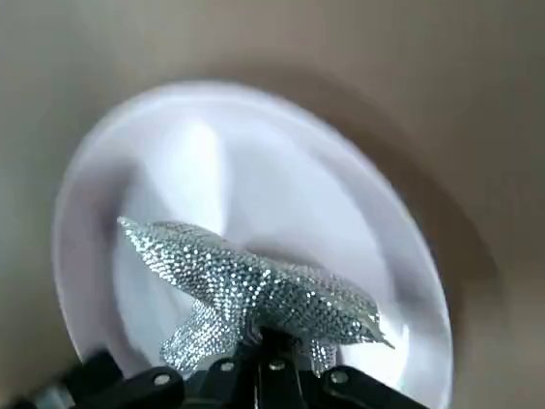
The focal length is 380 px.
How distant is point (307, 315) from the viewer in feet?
0.42

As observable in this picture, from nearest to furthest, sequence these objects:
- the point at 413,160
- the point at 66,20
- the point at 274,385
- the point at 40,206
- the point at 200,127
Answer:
the point at 274,385
the point at 413,160
the point at 200,127
the point at 66,20
the point at 40,206

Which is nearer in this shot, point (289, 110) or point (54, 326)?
point (289, 110)

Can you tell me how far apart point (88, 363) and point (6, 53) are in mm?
173

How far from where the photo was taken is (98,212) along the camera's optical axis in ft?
0.62

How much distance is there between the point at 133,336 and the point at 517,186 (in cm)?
19.2

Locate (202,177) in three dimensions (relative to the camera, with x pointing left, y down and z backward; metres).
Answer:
(0.031, -0.012, -0.165)

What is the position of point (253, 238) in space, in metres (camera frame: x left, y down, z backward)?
(0.008, 0.014, -0.161)

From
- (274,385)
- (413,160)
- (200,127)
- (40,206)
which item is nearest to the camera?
(274,385)

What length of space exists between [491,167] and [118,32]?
16.5cm

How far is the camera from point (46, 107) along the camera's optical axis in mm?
203

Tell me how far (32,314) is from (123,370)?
3.70 inches

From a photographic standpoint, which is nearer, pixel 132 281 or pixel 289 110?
pixel 289 110

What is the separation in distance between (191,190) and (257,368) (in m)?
0.08

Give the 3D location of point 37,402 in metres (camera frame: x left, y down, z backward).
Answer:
(0.106, 0.090, -0.172)

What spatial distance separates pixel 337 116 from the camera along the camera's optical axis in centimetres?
13.5

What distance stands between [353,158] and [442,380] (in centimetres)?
8.5

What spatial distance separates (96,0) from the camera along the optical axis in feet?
0.57

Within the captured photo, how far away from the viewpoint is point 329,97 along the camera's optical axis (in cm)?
13.4

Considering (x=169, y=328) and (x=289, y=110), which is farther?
(x=169, y=328)

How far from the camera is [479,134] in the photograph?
11.7cm

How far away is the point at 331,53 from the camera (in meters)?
0.13

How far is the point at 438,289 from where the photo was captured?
126 millimetres
